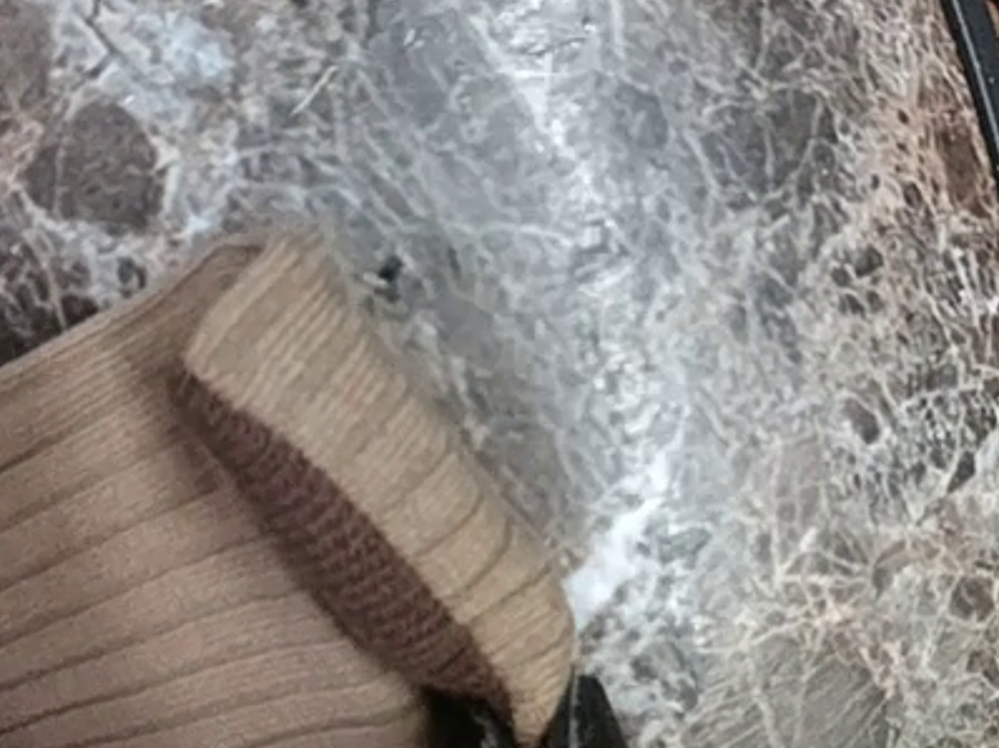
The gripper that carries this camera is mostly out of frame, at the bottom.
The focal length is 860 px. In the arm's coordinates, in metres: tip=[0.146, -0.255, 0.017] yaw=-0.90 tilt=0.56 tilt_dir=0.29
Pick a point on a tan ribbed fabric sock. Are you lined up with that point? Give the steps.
Tan ribbed fabric sock: at (23, 628)
Spot straight below the gripper: (520, 689)
Offset right in the image ≈ -0.061 m
Offset up in the image ≈ 0.010 m
Image right, in the arm's axes = (cos(yaw), sin(yaw)) = (cos(-0.90), sin(-0.90)) = (0.622, -0.783)
Image up, in the arm's axes = (-sin(yaw), cos(yaw)) = (0.783, 0.622)
Move = offset right × image right + offset up × image up = -0.061 × (0.622, -0.783) + 0.010 × (0.783, 0.622) = (-0.030, 0.054) m
Target = tip + move = (0.146, -0.255) + (-0.030, 0.054) = (0.116, -0.201) m
Distance to move = √((-0.030)² + 0.054²) = 0.062 m
Lined up (within 0.02 m)? 0.062 ≥ 0.02, so no
